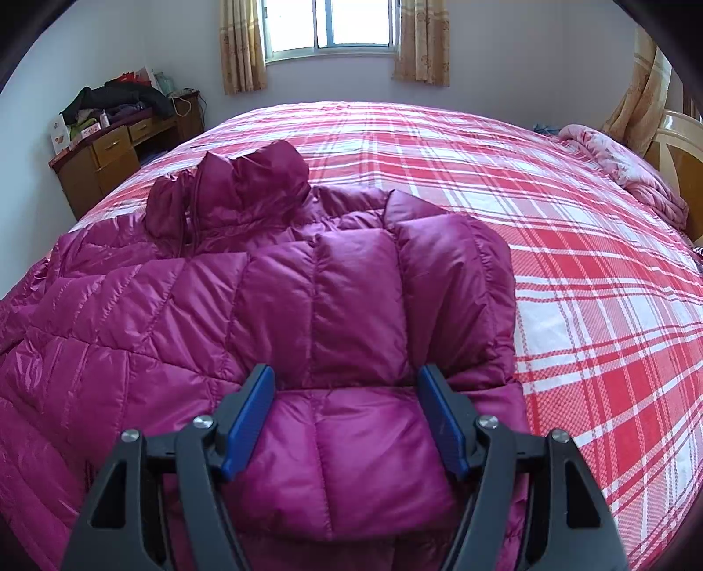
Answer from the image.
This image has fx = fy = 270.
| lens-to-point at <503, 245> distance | 13.6 cm |
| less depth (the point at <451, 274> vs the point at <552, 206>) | The point at <451, 274> |
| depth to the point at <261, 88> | 142.2 cm |
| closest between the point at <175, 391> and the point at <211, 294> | The point at <175, 391> |
